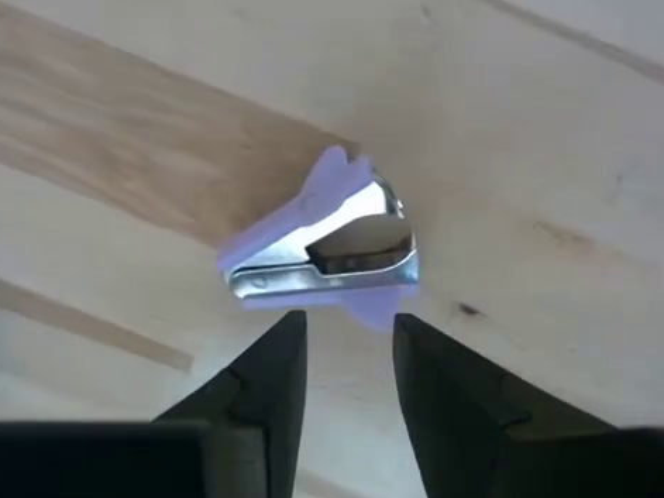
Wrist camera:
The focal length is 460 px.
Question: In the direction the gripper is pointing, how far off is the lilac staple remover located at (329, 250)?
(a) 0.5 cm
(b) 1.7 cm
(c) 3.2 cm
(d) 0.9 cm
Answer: c

